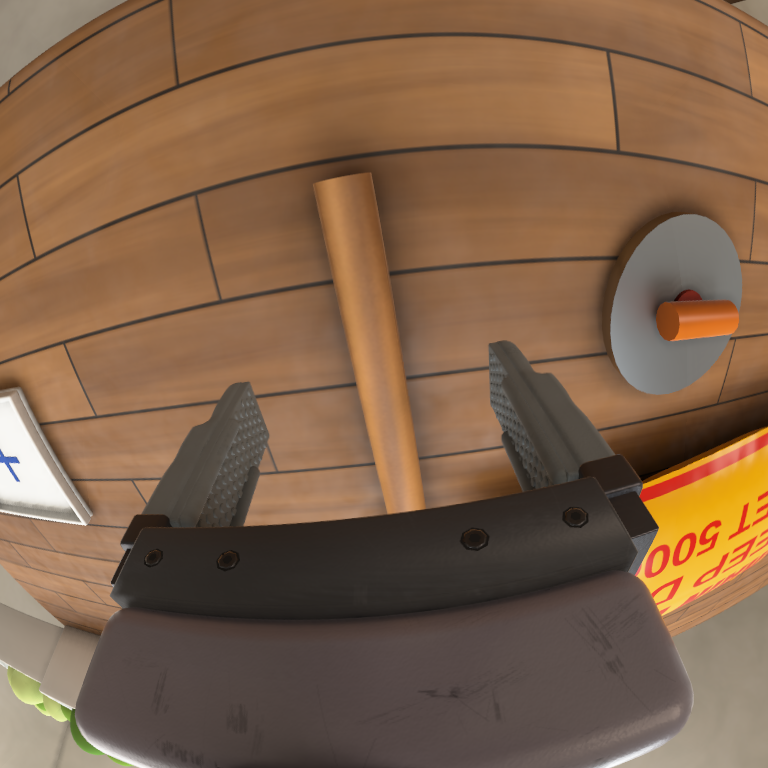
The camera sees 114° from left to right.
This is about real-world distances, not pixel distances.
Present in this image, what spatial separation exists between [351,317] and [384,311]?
1.5 cm

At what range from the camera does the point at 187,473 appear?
100 millimetres

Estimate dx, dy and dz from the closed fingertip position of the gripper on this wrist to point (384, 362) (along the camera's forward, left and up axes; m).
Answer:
(0.030, -0.005, 0.014)

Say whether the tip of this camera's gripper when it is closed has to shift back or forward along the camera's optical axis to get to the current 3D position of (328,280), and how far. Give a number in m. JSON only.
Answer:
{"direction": "forward", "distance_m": 0.034}

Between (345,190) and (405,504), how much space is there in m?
0.179

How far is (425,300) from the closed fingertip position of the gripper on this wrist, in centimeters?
6.7

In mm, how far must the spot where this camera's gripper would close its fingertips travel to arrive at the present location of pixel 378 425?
51

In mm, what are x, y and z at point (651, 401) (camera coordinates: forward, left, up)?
(231, -191, -13)

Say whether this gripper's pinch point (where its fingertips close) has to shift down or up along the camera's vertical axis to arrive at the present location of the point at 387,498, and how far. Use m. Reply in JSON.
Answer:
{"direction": "down", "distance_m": 0.068}

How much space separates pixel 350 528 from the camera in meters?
0.064

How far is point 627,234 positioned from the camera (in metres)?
0.175

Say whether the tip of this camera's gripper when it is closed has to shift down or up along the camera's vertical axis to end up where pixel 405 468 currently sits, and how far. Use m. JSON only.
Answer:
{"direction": "down", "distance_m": 0.045}

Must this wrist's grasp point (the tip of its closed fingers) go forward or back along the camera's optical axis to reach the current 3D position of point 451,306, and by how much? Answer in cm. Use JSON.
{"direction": "forward", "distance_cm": 4.3}

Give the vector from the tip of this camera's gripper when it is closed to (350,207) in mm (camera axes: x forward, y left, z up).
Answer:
(-6, 9, 76)

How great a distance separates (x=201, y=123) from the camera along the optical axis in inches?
5.66

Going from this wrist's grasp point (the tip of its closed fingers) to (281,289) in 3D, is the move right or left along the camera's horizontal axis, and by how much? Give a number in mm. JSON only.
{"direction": "left", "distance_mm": 48}

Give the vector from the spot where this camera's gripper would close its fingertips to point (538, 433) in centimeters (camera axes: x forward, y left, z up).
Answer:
(-6.0, -4.5, -0.9)

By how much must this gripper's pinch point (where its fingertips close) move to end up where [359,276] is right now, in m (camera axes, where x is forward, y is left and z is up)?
(0.009, 0.006, 0.050)

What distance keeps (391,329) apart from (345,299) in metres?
0.026

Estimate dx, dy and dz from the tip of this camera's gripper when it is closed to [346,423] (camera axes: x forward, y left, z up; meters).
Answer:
(0.077, 0.018, -0.020)
